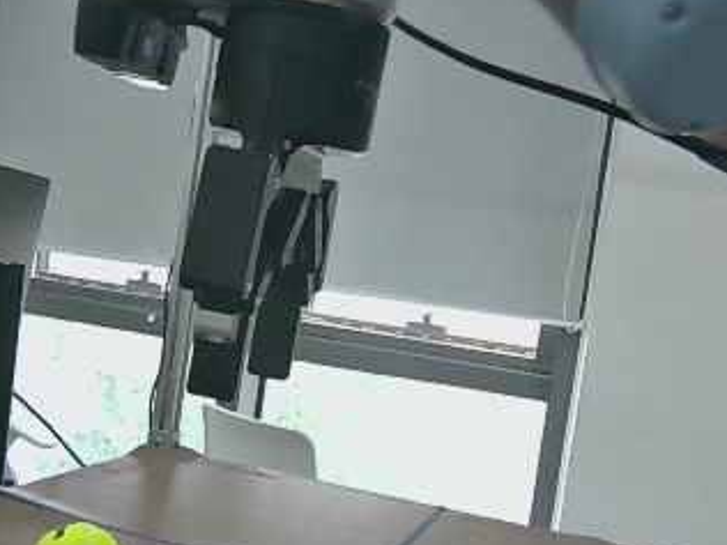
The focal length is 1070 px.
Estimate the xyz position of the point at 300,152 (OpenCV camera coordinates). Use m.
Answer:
(-0.025, -0.048, 0.430)

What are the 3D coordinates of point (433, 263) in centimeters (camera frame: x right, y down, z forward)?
(17.5, -2.3, 268.2)

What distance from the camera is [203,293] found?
0.39 meters

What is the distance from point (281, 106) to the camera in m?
0.42

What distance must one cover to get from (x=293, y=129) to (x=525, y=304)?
2242 millimetres

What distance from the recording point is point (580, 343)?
96.04 inches

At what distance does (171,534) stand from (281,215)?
68.8 cm

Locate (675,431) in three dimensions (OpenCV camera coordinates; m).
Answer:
(0.683, 0.349, 2.362)

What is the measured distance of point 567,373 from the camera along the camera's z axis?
263.6 cm

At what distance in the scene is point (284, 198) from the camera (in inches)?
16.28

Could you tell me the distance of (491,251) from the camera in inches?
104.06

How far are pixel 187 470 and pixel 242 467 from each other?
0.09m

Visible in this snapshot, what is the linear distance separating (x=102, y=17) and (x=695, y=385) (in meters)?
2.12

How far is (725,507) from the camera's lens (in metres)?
2.32

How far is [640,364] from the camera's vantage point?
2391mm

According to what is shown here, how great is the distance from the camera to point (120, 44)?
17.77 inches
